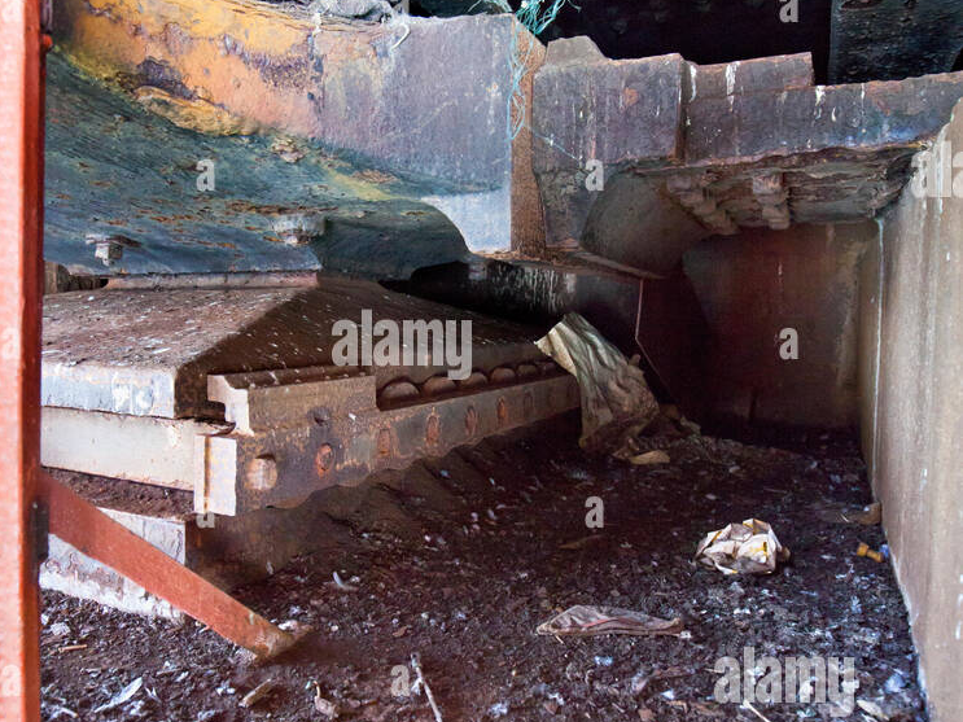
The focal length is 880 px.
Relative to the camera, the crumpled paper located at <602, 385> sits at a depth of 170.3 cm.
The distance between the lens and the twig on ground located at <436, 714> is 75.7 cm.
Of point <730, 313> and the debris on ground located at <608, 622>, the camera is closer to the debris on ground located at <608, 622>.
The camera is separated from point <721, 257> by 202.0 cm.
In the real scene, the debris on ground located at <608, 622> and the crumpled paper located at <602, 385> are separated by 85.5 cm, point to point.
